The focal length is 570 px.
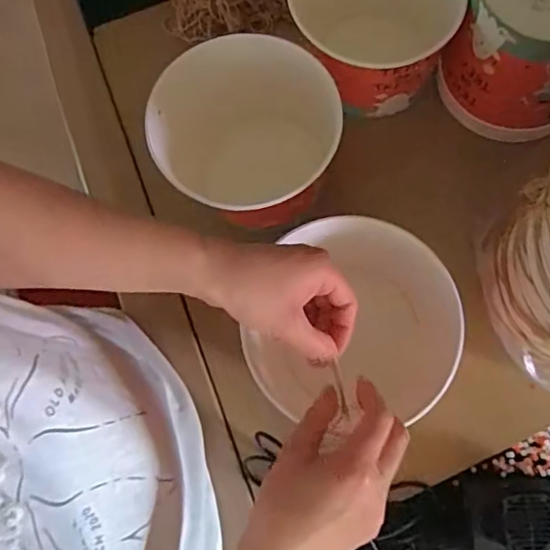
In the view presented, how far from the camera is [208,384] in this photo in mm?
572

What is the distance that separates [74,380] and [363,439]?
16.9 cm

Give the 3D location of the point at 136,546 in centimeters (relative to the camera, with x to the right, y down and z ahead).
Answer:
(-7.7, 15.4, 36.2)

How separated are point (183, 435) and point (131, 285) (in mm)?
167

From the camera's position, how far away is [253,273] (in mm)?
359

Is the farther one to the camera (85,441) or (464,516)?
(464,516)

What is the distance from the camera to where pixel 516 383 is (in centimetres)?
51.5

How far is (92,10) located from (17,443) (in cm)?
63.2

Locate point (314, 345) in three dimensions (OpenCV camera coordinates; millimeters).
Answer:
(27, 46, 381)

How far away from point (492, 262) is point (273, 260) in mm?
254

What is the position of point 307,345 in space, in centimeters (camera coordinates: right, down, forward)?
(2.2, 4.5, 37.9)

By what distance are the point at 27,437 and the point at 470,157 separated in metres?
0.48

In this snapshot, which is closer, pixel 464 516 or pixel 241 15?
pixel 464 516

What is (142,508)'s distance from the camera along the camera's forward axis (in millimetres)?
368

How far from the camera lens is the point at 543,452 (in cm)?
52.2

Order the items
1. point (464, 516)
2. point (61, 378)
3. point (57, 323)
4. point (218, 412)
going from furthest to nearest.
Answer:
point (218, 412) > point (464, 516) > point (57, 323) > point (61, 378)

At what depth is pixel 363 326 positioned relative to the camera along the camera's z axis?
1.715 feet

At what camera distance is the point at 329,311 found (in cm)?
40.8

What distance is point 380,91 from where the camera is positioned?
1.706 feet

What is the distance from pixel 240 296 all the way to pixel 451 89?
33.7cm

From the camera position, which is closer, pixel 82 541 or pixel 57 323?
pixel 82 541

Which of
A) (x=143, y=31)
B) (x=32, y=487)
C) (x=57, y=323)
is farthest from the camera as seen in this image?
(x=143, y=31)

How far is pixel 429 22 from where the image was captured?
517 millimetres
